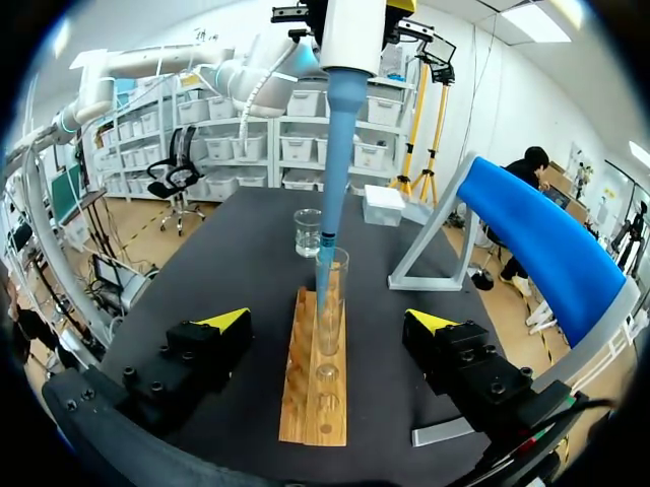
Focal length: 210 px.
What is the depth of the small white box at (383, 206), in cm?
56.5
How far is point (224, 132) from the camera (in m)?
2.032
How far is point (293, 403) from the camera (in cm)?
19.4
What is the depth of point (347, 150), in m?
0.090
